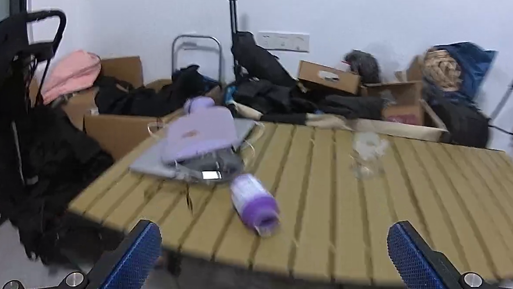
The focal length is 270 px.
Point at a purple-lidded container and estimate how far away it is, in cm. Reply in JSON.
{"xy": [259, 212], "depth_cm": 40.1}
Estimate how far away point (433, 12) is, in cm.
100.7
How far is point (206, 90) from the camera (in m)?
1.130
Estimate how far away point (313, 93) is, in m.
0.975
